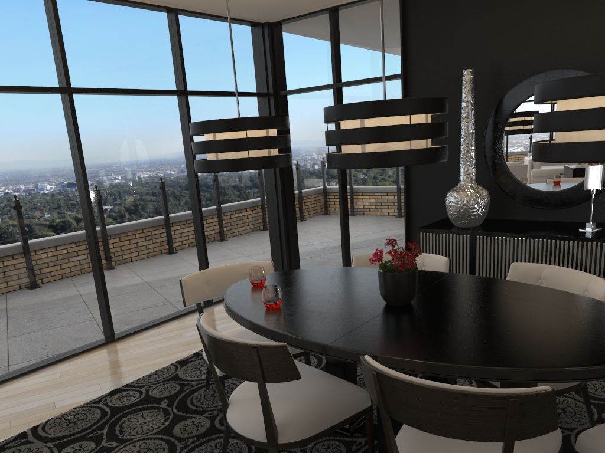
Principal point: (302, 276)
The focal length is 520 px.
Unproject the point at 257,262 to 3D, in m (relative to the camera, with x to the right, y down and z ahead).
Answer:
(-0.29, -0.09, 3.39)

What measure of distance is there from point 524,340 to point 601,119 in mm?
806

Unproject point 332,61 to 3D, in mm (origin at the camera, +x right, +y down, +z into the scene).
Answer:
(288, -2084, 5039)

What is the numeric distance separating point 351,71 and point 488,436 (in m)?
4.21

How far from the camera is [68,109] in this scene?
12.9 feet

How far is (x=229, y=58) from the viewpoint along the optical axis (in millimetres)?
5134

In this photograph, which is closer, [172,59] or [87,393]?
[87,393]

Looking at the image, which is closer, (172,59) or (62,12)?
(62,12)

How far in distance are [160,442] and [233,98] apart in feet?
11.8

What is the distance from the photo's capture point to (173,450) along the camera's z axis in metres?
2.74

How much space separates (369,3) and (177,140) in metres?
2.14

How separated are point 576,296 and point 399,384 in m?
1.20

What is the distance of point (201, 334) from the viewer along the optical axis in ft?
7.62

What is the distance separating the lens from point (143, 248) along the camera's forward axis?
4.61 metres

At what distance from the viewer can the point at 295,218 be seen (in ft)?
19.3

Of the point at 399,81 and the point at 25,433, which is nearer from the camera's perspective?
the point at 25,433

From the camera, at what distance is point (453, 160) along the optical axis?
15.1ft

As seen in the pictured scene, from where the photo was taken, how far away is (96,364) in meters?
4.00

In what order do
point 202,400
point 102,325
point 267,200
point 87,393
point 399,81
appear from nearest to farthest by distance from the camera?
point 202,400, point 87,393, point 102,325, point 399,81, point 267,200

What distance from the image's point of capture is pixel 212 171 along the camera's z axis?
2.67 meters

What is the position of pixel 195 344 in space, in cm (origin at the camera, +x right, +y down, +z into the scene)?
(-87, 55, 425)

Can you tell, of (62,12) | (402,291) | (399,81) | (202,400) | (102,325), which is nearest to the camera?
(402,291)

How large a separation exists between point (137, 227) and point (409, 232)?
252 cm
